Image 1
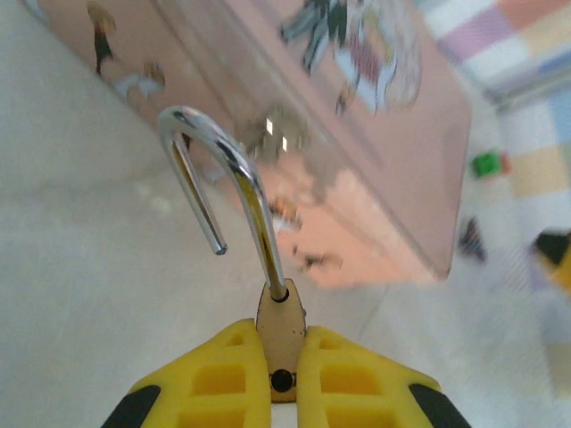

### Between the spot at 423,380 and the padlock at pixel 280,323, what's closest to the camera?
the spot at 423,380

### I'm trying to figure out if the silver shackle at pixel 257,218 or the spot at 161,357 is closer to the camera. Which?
the silver shackle at pixel 257,218

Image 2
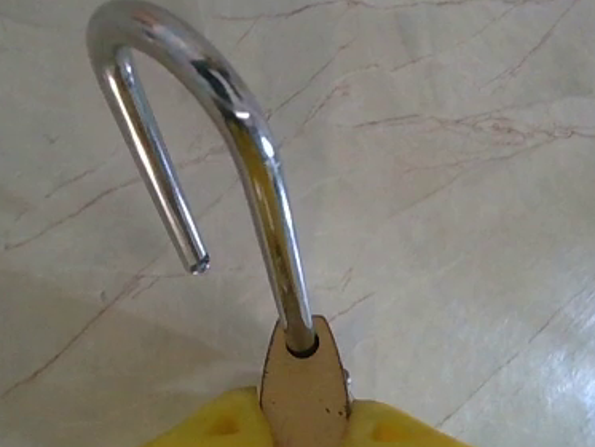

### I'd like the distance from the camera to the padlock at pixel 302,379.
89 mm

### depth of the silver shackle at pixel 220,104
69 mm

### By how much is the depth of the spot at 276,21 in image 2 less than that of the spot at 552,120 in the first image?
547 mm

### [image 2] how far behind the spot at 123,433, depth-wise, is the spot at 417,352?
31 mm

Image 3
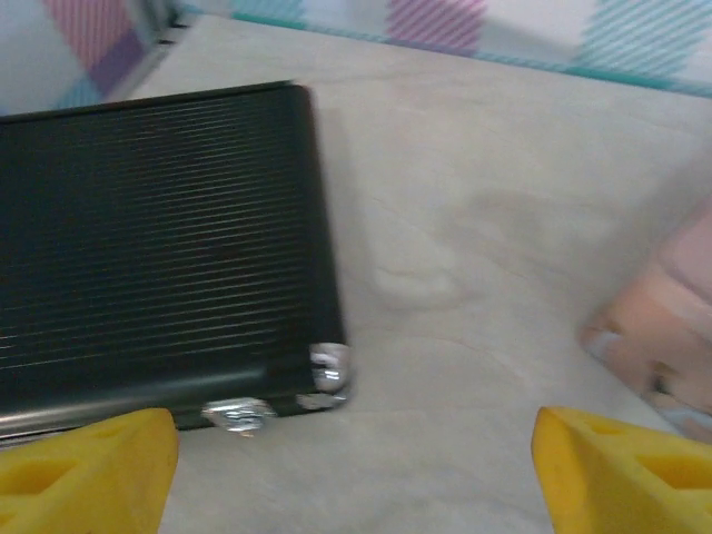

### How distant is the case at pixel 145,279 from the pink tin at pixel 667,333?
241 mm

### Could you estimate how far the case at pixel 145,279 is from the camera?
208 mm

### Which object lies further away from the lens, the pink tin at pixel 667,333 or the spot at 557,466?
the pink tin at pixel 667,333

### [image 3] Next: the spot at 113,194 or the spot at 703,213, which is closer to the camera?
the spot at 703,213

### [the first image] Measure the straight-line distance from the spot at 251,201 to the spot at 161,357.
125 mm

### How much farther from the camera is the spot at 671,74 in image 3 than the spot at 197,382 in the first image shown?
309 mm

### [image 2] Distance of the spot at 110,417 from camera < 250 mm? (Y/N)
Y

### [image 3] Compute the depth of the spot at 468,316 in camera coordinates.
267 mm

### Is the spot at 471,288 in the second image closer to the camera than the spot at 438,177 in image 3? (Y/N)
Y

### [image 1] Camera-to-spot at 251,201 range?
74 mm

